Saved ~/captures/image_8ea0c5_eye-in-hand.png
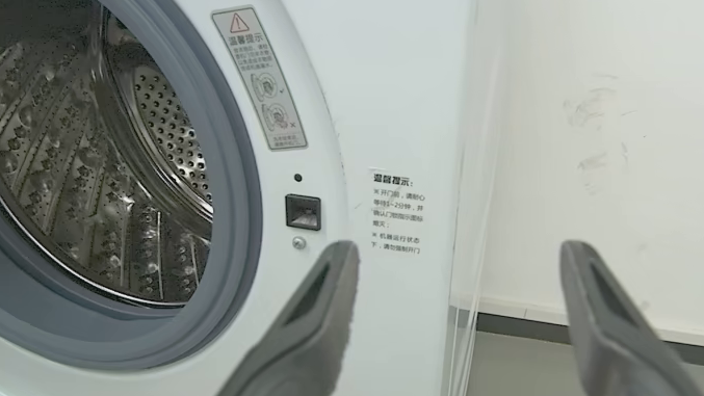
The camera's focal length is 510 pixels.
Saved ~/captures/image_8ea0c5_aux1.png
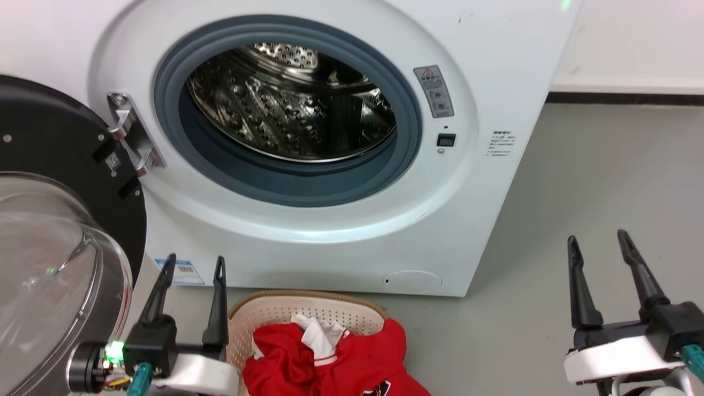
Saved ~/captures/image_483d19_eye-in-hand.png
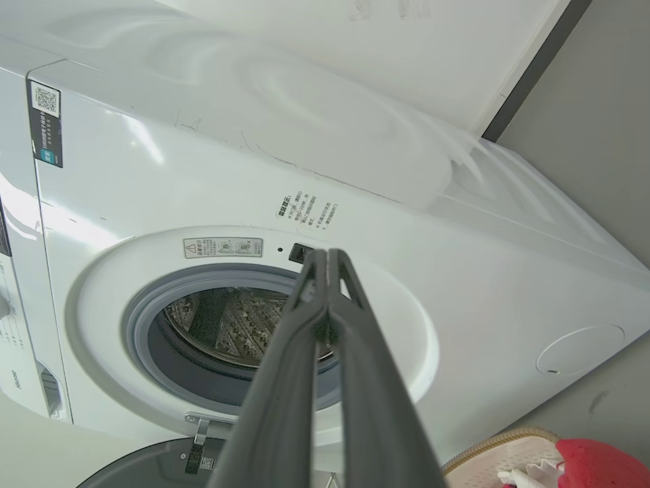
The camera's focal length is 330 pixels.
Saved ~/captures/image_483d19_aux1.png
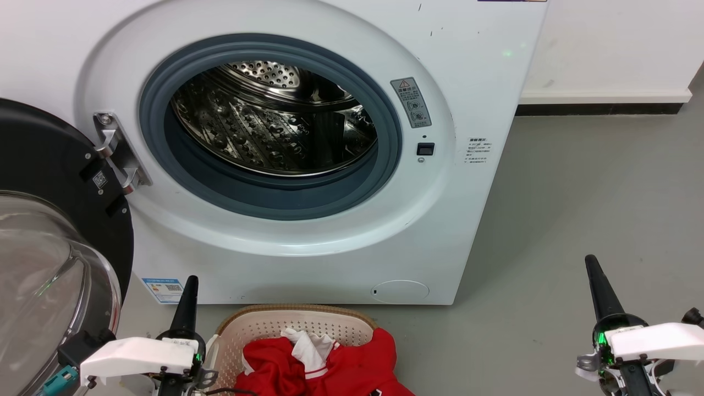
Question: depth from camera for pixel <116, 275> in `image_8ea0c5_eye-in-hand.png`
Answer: The depth is 23.4 in.

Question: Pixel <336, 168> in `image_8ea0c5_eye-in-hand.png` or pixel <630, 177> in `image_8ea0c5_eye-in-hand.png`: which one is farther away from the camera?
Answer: I'd go with pixel <630, 177> in `image_8ea0c5_eye-in-hand.png`.

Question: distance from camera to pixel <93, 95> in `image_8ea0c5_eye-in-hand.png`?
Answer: Roughly 29.8 in.

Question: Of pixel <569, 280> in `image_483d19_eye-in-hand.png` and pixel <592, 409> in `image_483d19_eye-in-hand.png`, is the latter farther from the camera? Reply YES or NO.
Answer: YES

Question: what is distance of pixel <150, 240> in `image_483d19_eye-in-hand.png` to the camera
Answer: About 13.4 in from the camera.

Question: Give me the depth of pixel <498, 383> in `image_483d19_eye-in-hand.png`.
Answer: 18.9 in or so.

